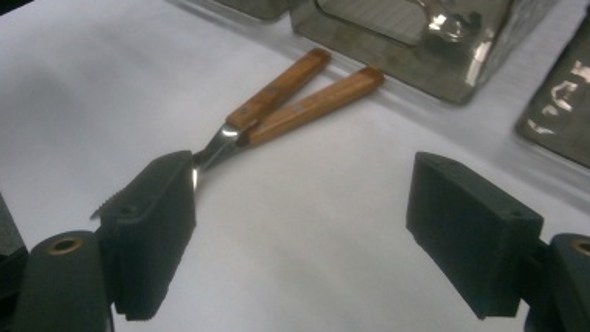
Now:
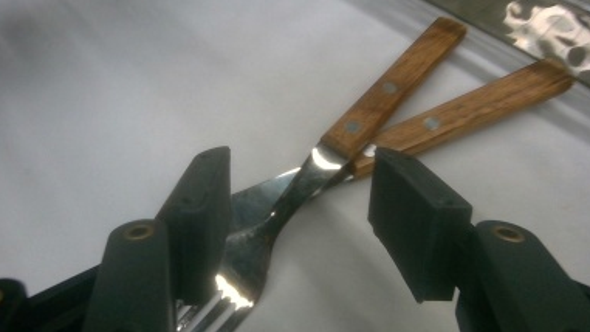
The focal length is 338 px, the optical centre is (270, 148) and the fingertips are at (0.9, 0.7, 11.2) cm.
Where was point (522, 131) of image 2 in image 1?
[361, 110]
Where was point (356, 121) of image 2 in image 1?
[247, 109]
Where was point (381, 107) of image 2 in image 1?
[264, 100]
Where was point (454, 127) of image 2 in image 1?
[310, 109]
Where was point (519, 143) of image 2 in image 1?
[358, 117]
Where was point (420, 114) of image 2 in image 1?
[293, 103]
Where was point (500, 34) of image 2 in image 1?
[351, 55]
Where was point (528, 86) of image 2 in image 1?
[356, 81]
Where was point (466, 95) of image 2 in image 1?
[320, 90]
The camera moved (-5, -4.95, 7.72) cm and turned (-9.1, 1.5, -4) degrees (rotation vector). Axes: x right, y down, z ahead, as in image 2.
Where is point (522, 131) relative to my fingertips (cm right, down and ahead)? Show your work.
Same point in image 1: (361, 110)
Lens distortion: small
Corrected for the turn = (361, 110) rotated by (9.1, -1.5, 4) degrees = (358, 61)
Shift in x = 358 - 522 = -164 px
Pixels from centre = 358 - 270 = 88 px
Depth = (focal length · move right - pixels from centre · move ahead) / shift = (338 · (-5) - 88 · 7.72) / (-164) = (-1690 - 679.36) / (-164) = -2369.36 / (-164) = 14.4 cm
Right of the camera = (x - centre x) · depth / focal length = (522 - 270) · 14.4 / 338 = 10.7 cm
Down from the camera = (y - centre y) · depth / focal length = (131 - 148) · 14.4 / 338 = -0.7 cm
Offset = (right, down, depth) - fingertips = (10.7, -0.7, 14.4) - (0.9, 0.7, 11.2) = (9.8, -1.4, 3.2) cm
Is that point where the fingertips would close? no
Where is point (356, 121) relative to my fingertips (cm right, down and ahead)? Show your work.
Same point in image 1: (247, 109)
Lens distortion: small
Corrected for the turn = (247, 109) rotated by (9.1, -1.5, 4) degrees = (242, 51)
Shift in x = 242 - 356 = -114 px
Pixels from centre = 242 - 270 = -28 px
Depth = (focal length · move right - pixels from centre · move ahead) / shift = (338 · (-5) - (-28) · 7.72) / (-114) = (-1690 - (-216.16)) / (-114) = -1473.84 / (-114) = 12.9 cm
Right of the camera = (x - centre x) · depth / focal length = (356 - 270) · 12.9 / 338 = 3.3 cm
Down from the camera = (y - centre y) · depth / focal length = (121 - 148) · 12.9 / 338 = -1.0 cm
Offset = (right, down, depth) - fingertips = (3.3, -1.0, 12.9) - (0.9, 0.7, 11.2) = (2.4, -1.7, 1.7) cm
Is that point where the fingertips would close? no
